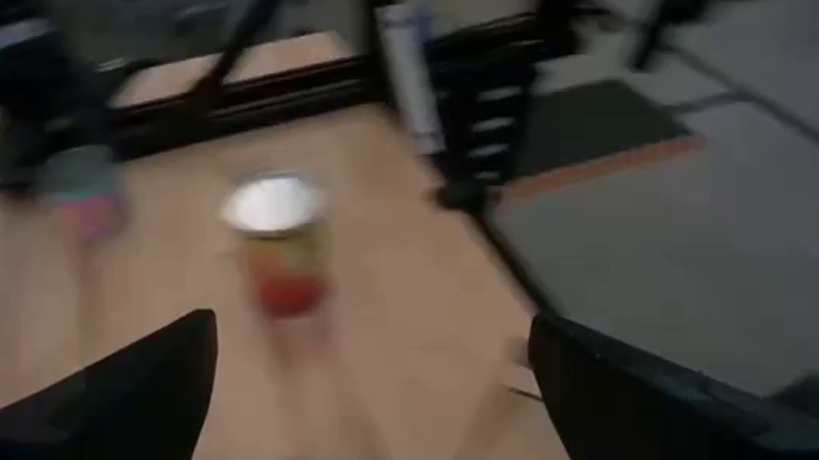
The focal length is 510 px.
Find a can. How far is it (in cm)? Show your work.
Position in the image: (275, 206)
Endpoints: (240, 245), (321, 242)
Apparent span = √((321 - 240)² + (245 - 242)²) = 81 px
True span ≈ 5.7 cm
Depth = focal length · true span / apparent span = 510 · 5.7 / 81 = 35.9 cm
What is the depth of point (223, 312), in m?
0.405
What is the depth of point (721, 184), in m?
1.703
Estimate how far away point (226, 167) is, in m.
0.523
